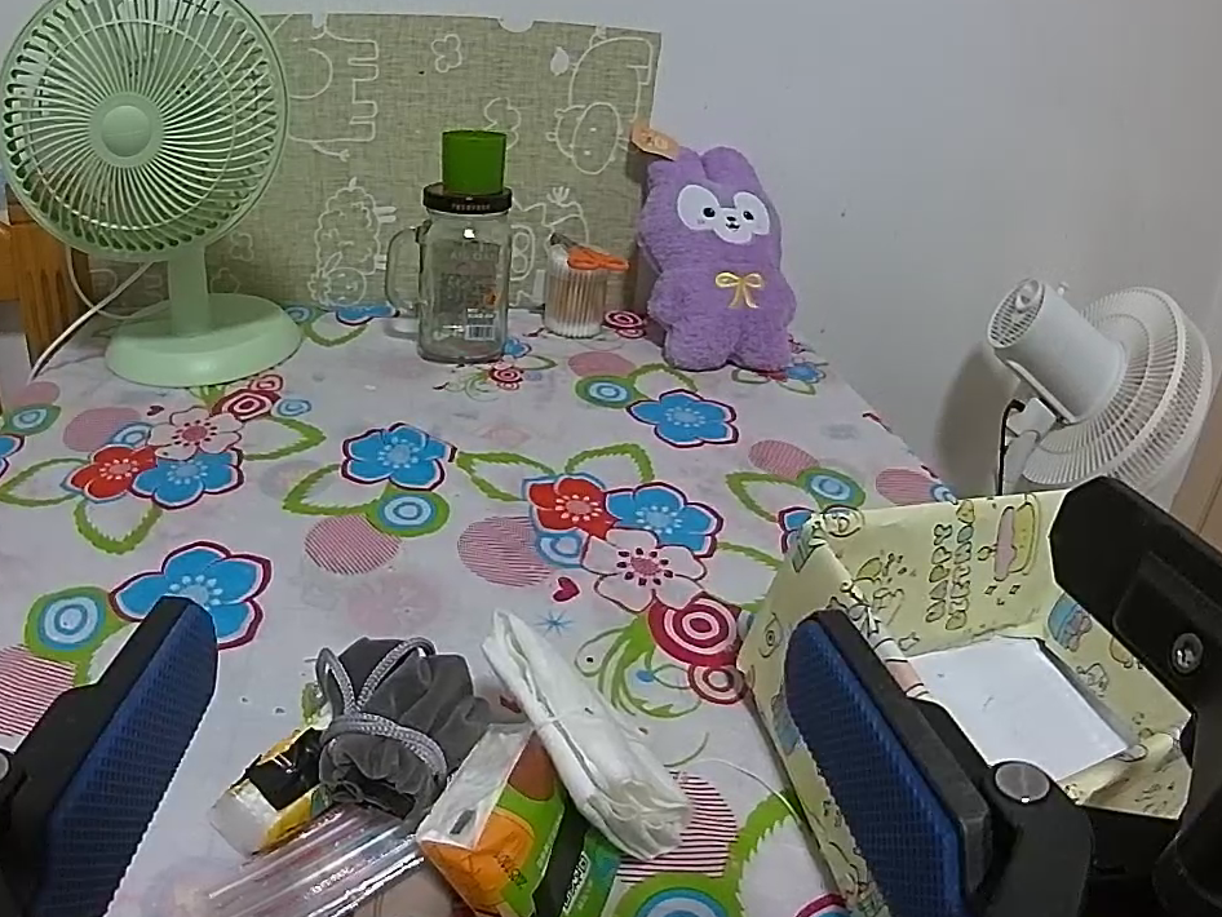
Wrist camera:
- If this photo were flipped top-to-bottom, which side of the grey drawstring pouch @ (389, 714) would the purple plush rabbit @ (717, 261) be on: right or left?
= right
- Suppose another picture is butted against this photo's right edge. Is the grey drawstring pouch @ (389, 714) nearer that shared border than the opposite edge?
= no
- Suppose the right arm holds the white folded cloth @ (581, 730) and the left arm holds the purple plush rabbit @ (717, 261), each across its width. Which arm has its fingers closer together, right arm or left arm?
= right arm
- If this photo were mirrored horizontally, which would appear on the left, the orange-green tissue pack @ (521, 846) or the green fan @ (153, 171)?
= the orange-green tissue pack
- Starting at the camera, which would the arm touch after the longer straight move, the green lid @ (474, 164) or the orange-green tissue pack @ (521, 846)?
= the green lid
